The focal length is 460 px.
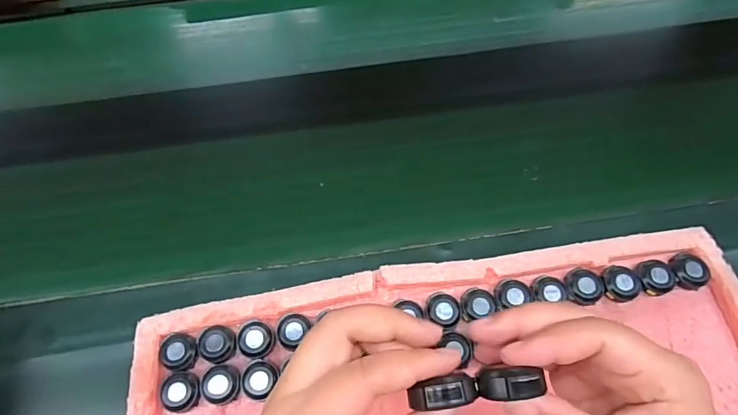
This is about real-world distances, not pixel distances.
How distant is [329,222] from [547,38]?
14.65 inches

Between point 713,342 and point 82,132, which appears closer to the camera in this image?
point 713,342

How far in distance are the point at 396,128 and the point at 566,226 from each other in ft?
0.765

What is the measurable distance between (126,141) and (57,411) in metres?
0.685

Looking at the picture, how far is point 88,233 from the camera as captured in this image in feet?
1.583

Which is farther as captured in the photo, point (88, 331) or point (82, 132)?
point (82, 132)

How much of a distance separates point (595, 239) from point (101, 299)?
443 millimetres

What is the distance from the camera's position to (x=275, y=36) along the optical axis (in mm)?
603

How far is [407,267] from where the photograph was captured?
38.8 centimetres

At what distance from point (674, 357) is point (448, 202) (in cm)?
36.6

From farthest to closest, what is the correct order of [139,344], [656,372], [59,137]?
1. [59,137]
2. [139,344]
3. [656,372]

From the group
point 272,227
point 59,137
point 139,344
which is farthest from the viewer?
point 59,137

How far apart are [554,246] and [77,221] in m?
0.482

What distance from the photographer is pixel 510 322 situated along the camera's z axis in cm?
20.9

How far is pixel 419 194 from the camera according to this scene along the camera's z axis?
0.561 m

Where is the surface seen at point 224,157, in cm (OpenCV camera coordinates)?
(-16.3, -5.7, 51.4)

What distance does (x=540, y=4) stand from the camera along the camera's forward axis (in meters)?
0.651

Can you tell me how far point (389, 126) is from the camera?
56.7 centimetres

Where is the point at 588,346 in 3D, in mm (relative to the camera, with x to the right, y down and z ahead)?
(93, 59, 193)

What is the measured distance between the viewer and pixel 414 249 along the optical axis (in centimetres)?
42.7

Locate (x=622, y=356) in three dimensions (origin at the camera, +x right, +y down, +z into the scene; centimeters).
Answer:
(10.7, 6.2, 19.2)

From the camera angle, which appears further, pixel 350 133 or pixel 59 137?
pixel 59 137

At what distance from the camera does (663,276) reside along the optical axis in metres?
0.384
